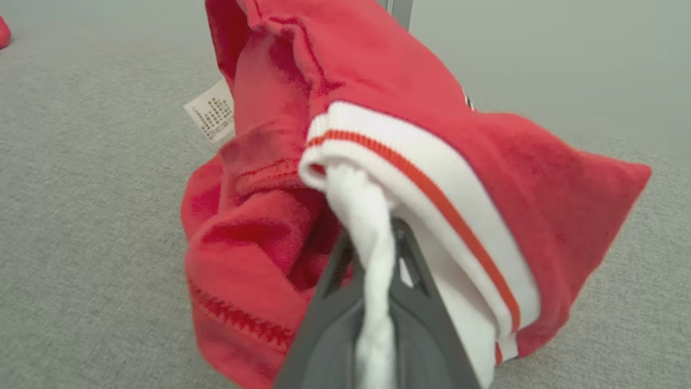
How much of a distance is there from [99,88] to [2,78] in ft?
0.295

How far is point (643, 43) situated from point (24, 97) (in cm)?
74.2

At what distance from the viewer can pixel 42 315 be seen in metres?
0.199

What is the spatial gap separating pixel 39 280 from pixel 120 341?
0.194 feet

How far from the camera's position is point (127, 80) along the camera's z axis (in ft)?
1.236

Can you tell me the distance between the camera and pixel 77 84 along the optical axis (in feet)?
1.207

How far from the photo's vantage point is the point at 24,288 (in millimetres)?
209

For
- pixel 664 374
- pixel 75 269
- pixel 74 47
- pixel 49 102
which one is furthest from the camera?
pixel 74 47

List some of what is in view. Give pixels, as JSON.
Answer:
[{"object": "red garment", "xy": [323, 103]}, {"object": "white cloth", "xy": [373, 268]}]

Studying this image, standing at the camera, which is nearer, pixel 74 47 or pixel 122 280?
pixel 122 280

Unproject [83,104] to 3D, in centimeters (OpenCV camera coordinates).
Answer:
(-20.1, -7.0, 34.0)

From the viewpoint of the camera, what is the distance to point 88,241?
23.1 centimetres

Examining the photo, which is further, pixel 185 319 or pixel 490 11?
pixel 490 11

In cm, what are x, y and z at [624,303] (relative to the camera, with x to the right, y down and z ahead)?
(14.3, 5.6, 21.6)

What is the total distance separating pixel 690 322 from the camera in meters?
0.209

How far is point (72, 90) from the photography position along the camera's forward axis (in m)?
0.356

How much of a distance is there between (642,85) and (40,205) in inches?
29.48

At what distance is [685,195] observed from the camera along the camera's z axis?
0.301 metres
